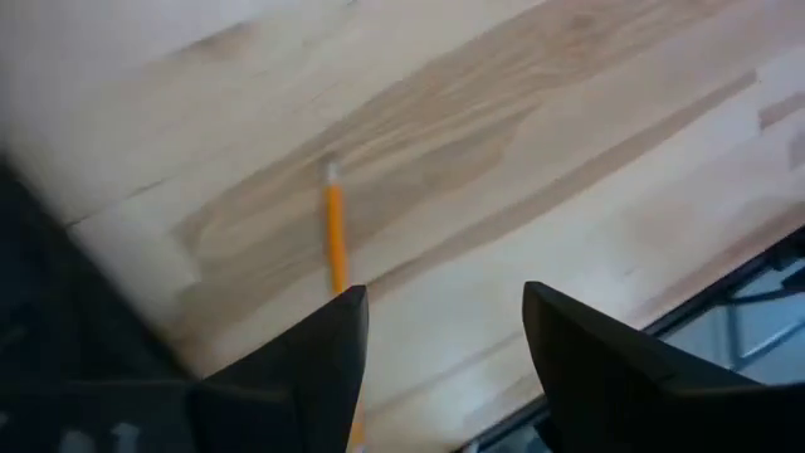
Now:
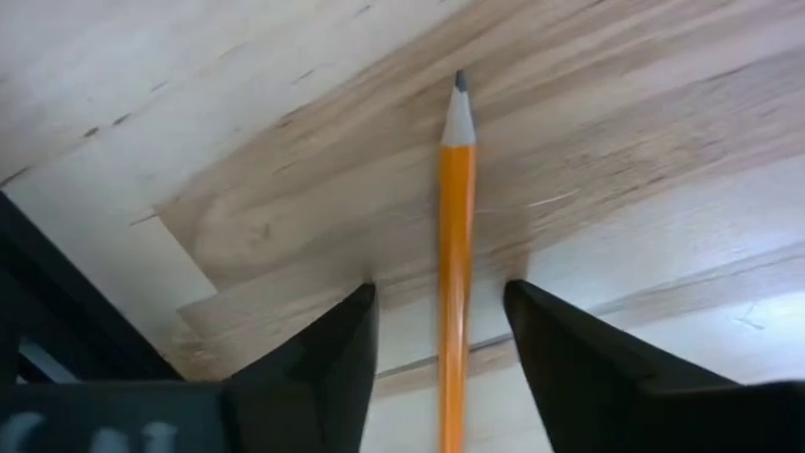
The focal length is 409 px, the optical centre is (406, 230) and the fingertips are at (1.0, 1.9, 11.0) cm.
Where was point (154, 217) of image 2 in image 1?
[171, 233]
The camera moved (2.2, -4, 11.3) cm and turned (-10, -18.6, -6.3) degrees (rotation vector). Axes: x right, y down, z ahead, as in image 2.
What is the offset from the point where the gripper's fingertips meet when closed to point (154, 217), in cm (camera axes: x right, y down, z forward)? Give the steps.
In image 1: (171, 233)
Lens distortion: small
With the camera's turn undone = (171, 233) rotated by (10, 18.6, 6.3) degrees = (327, 148)
Shift in x = 327 − 154 = 173 px
Pixels from centre = 327 − 406 = -79 px
Depth = (focal length × move right − pixels from centre × move ahead) / shift = (409 × 2.2 − (-79) × 11.3) / 173 = (899.8 − (-892.7)) / 173 = 1792.5 / 173 = 10.4 cm
Right of the camera = (x − centre x) × depth / focal length = (154 − 406) × 10.4 / 409 = -6.4 cm
Down from the camera = (y − centre y) × depth / focal length = (217 − 230) × 10.4 / 409 = -0.3 cm
From the fingertips = (right, down, depth) − fingertips = (-6.4, -0.3, 10.4) − (1.0, 1.9, 11.0) = (-7.4, -2.2, -0.6) cm
Between the fingers? no
